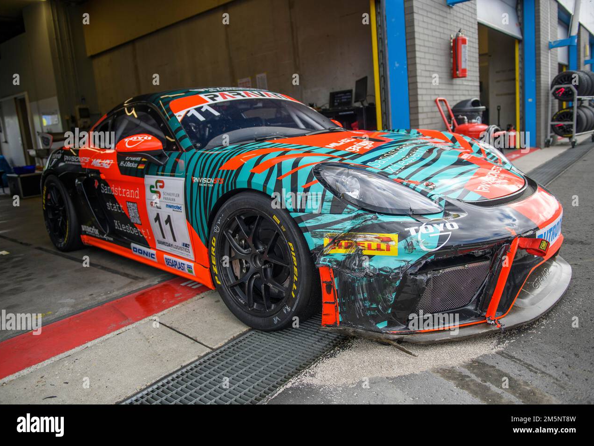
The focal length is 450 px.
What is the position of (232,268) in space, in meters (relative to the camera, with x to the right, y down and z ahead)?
(-0.36, 0.25, 2.49)

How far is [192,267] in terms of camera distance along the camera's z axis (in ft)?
9.00

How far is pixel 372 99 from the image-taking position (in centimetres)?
902

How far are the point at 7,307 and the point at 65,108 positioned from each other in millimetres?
11998

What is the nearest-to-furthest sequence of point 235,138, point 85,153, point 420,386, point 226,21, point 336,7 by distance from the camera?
point 420,386, point 235,138, point 85,153, point 336,7, point 226,21

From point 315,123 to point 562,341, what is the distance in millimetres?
2096

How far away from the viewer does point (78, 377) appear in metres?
2.05

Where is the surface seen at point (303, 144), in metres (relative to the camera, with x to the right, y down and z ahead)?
(0.03, -0.45, 2.56)

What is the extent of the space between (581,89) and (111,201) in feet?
38.6

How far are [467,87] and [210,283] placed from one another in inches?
271

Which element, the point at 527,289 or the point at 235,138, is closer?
the point at 527,289

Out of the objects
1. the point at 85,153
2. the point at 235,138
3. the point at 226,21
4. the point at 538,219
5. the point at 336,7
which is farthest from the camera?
the point at 226,21

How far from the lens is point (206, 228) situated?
8.37 ft

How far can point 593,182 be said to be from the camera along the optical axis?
5.71m

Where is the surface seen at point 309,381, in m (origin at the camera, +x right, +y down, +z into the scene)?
(0.05, 0.66, 1.87)

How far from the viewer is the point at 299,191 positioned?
80.7 inches

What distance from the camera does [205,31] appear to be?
1123cm

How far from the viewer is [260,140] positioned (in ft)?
9.09

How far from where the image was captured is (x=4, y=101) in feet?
56.0

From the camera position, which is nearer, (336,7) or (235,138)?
(235,138)

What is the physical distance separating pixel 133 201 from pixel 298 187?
155 cm

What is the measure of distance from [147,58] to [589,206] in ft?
39.4
